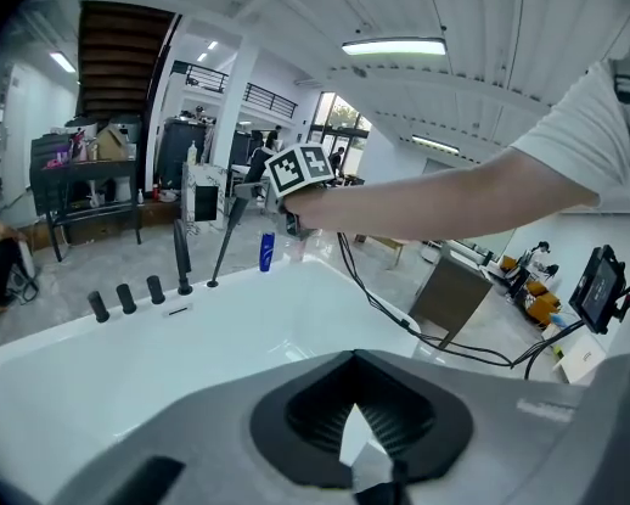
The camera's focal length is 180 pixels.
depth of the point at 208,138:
8.0 feet
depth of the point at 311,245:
9.4 feet
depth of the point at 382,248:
11.3 feet
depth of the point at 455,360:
3.9 feet
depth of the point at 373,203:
0.8 feet
